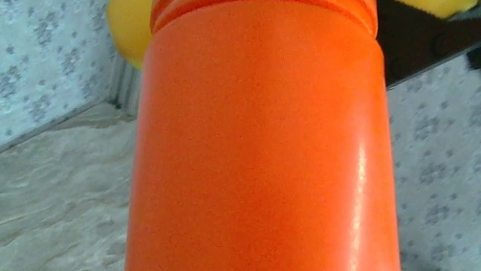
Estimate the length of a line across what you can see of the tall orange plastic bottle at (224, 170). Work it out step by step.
Actual span ≈ 4.4 cm
Endpoints: (134, 170), (391, 170)
Apparent span = 391 - 134 = 257 px
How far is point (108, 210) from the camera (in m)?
0.53
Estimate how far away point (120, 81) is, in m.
0.73
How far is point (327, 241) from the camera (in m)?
0.05
